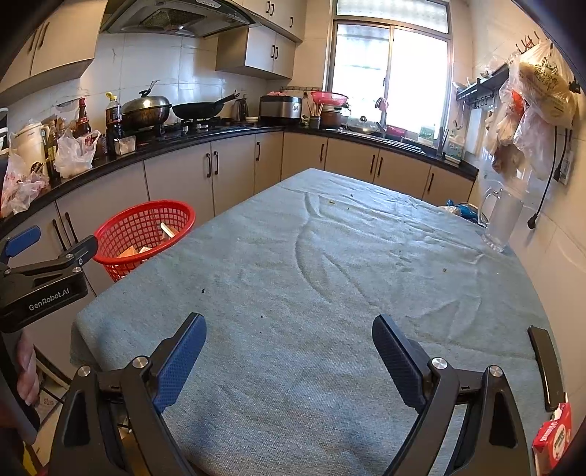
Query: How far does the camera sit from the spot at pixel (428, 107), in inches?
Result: Maybe 53.7 in.
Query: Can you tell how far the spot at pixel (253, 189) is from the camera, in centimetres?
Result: Estimated at 148.0 cm.
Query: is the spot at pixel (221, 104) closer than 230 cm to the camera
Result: yes
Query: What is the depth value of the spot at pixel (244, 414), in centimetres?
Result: 13.2 cm from the camera.
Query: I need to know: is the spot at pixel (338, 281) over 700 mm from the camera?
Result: no
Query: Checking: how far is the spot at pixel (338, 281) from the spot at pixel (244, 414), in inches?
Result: 7.2 in or so.
